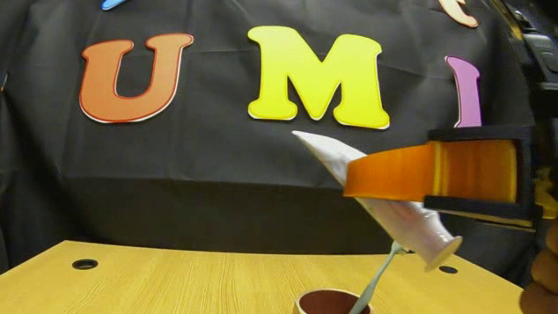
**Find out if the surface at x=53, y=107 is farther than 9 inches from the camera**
yes

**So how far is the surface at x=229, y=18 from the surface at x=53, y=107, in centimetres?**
51.3 centimetres

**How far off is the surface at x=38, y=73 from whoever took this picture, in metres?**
0.510 metres

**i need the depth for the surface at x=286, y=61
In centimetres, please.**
65.4 centimetres

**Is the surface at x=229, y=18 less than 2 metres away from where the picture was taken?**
yes

